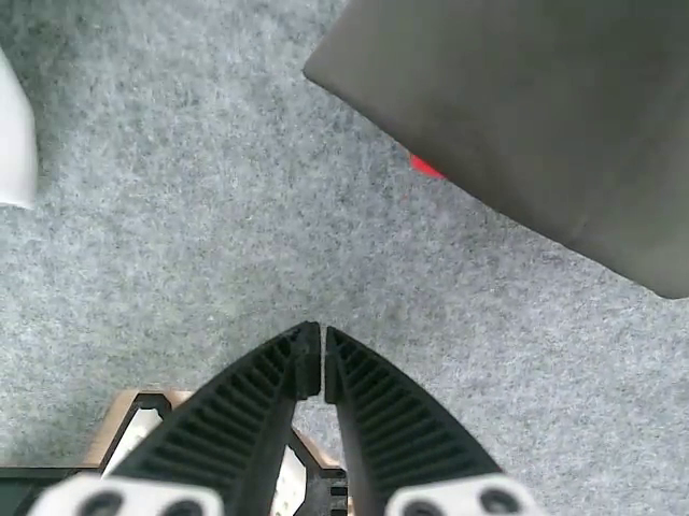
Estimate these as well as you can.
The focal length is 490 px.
depth order the point at (x=641, y=497) vs the point at (x=537, y=94) - farther: The point at (x=641, y=497).
the dark shirt at pixel (x=538, y=119) compared to the point at (x=241, y=225), nearer: The dark shirt at pixel (x=538, y=119).
straight-line distance the dark shirt at pixel (x=538, y=119) to the point at (x=73, y=350): 0.236 m.
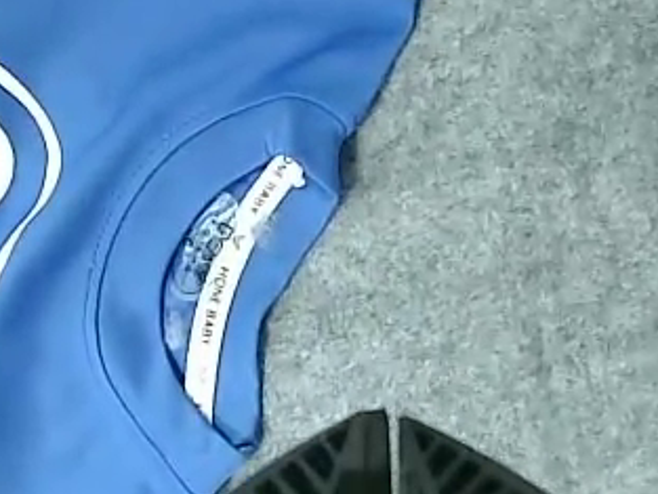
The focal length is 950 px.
straight-line distance the point at (x=362, y=402) to the blue shirt at pixel (x=91, y=87): 0.116 m.
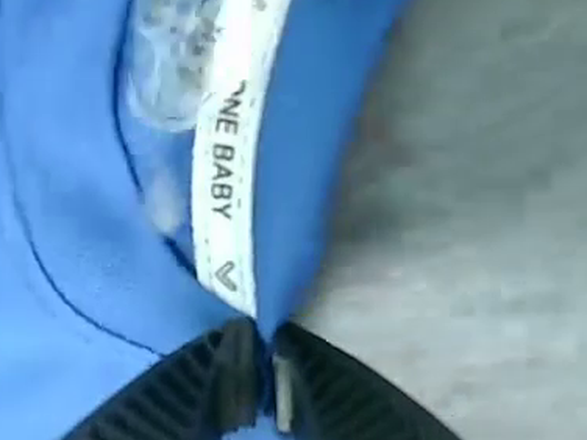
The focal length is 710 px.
straight-line distance the point at (x=490, y=103) to the point at (x=567, y=167): 0.019 m.
